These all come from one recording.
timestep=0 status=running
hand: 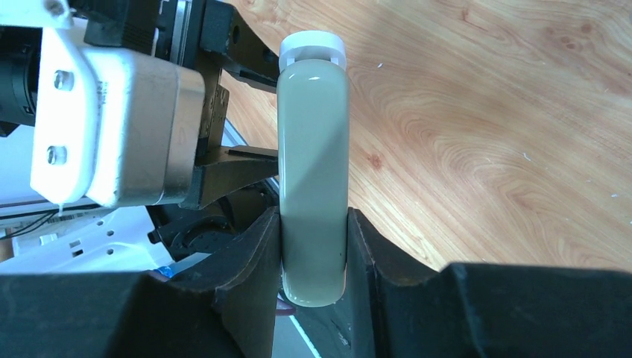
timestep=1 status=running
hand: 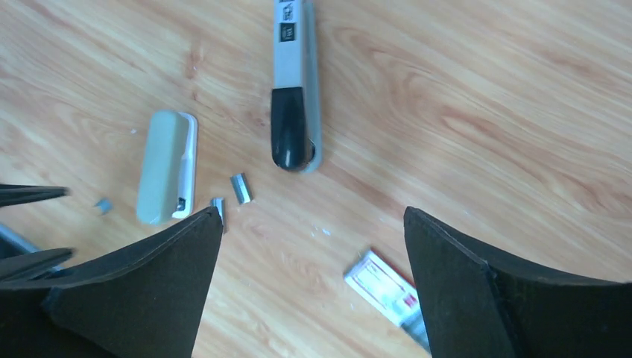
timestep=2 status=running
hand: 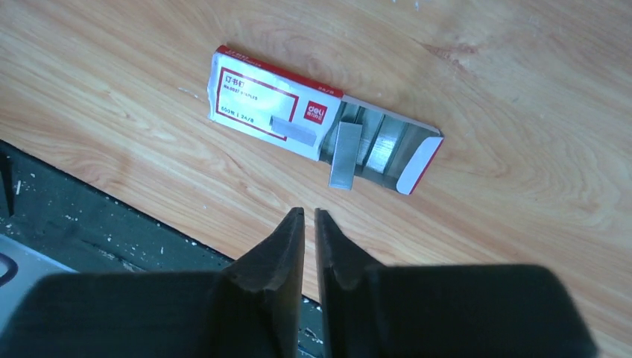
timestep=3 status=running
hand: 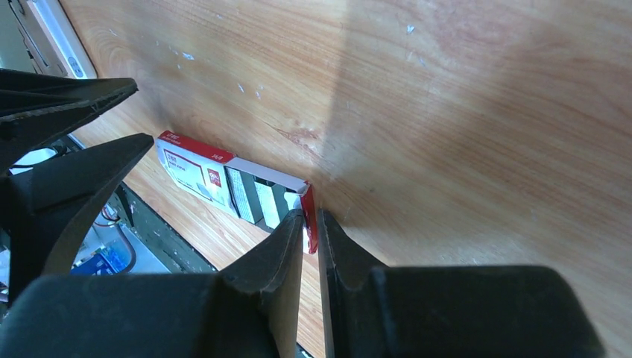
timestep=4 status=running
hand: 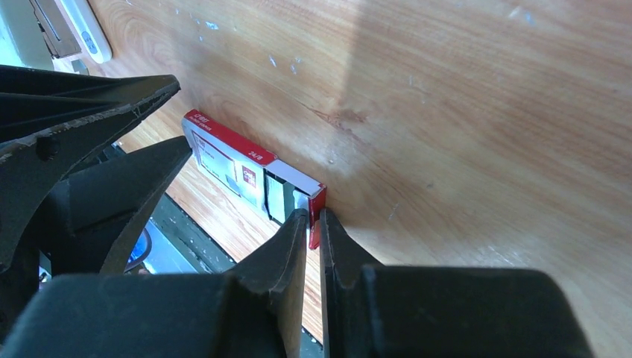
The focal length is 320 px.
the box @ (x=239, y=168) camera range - 16 cm.
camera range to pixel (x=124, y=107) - 14 cm.
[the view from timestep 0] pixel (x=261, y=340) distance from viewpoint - 9 cm.
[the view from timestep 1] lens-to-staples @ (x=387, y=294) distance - 29 cm.
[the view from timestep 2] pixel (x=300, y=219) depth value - 12 cm.
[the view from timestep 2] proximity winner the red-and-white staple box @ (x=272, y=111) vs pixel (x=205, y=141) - The red-and-white staple box @ (x=272, y=111).
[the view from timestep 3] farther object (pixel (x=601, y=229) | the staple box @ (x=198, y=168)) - The staple box @ (x=198, y=168).
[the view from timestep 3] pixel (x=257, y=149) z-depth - 16 cm.
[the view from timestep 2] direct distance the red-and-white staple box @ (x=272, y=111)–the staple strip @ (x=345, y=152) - 4 cm.
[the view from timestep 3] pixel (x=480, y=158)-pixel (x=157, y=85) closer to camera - Pixel (x=480, y=158).
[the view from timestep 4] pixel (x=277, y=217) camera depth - 16 cm.
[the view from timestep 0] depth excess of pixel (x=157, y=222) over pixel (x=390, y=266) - 24 cm.
